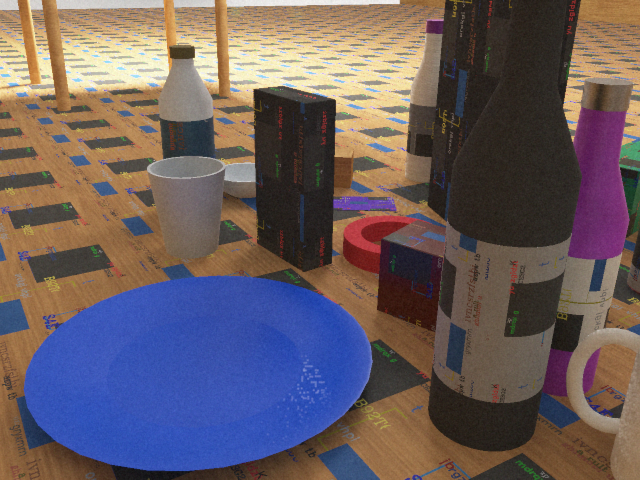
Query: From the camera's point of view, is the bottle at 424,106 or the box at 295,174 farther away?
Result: the bottle
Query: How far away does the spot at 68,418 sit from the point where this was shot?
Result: 431 millimetres
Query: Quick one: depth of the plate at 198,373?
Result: 497 millimetres
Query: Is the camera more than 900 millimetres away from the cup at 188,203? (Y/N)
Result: N
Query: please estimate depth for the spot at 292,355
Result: 522 millimetres
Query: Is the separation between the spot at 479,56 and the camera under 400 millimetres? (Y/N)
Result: N
